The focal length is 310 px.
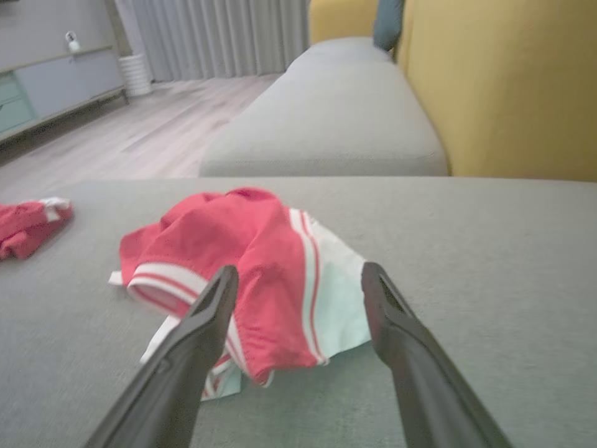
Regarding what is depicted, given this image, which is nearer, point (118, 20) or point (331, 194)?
point (331, 194)

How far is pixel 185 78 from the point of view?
12.720 feet

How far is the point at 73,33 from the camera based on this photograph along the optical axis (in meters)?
2.680

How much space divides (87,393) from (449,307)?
11.75 inches

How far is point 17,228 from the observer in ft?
1.192

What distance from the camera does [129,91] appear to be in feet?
10.375

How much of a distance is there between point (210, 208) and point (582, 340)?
0.946ft

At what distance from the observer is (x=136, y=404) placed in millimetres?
58

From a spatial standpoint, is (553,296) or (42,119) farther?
(42,119)

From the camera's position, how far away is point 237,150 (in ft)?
2.312

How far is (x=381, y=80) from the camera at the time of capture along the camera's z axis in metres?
1.122

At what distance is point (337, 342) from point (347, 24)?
2881 mm

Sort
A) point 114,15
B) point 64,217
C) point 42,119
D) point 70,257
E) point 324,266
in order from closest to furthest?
point 324,266 < point 70,257 < point 64,217 < point 42,119 < point 114,15

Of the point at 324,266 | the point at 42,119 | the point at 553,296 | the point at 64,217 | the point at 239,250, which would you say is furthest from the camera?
the point at 42,119

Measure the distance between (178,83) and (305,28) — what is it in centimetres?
156.4

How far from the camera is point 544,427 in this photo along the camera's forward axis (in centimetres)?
17.6

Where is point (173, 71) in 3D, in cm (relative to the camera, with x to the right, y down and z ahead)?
(-153.8, -186.1, 385.0)

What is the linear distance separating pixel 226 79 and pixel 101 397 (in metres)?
3.861

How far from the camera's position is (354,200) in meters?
0.407

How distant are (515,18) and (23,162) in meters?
2.480

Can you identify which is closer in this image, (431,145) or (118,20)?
(431,145)

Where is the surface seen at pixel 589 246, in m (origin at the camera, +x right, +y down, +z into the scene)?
(0.293, 0.022, 0.300)

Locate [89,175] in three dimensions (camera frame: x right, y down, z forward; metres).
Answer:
(-1.099, -0.256, 1.599)
